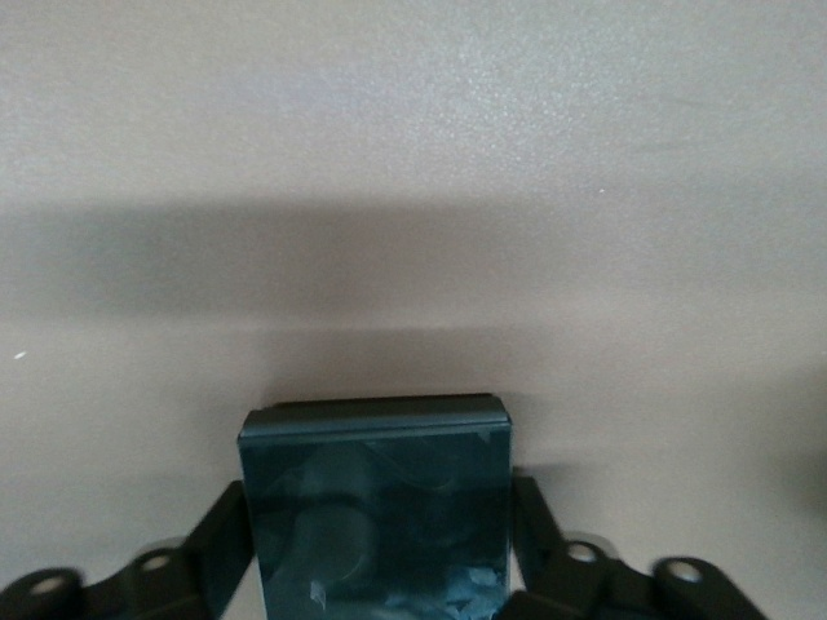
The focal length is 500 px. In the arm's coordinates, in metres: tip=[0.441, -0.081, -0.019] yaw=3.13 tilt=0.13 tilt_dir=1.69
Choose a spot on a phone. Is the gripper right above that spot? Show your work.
Phone: pixel (375, 499)
Where the gripper would land: (383, 493)
Error right in the picture ≈ 0.000 m
Error up in the picture ≈ 0.021 m
Picture right, in the arm's axes = (cos(yaw), sin(yaw)) = (cos(3.13), sin(3.13)) = (-1.000, 0.012)
Picture up, in the arm's axes = (-sin(yaw), cos(yaw)) = (-0.012, -1.000)
Move = error right · picture right + error up · picture up = 0.000 · (-1.000, 0.012) + 0.021 · (-0.012, -1.000) = (0.000, -0.021) m
Target = tip + move = (0.441, -0.081) + (0.000, -0.021) = (0.441, -0.102) m
Distance to move = √(0.000² + (-0.021)²) = 0.021 m
Lined up (within 0.02 m)? 0.021 ≥ 0.02, so no
